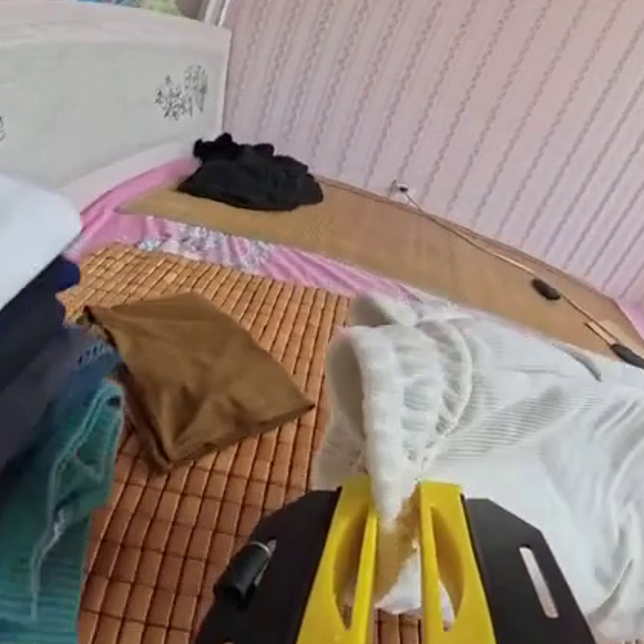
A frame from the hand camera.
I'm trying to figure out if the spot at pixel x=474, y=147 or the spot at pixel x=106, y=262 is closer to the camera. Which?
The nearer one is the spot at pixel x=106, y=262.

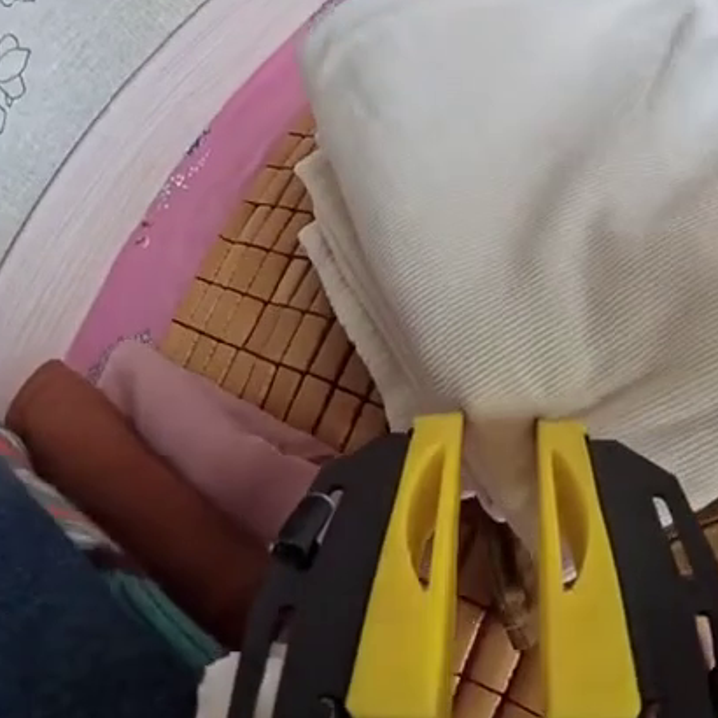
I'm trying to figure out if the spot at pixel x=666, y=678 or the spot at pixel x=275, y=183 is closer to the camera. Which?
The nearer one is the spot at pixel x=666, y=678.

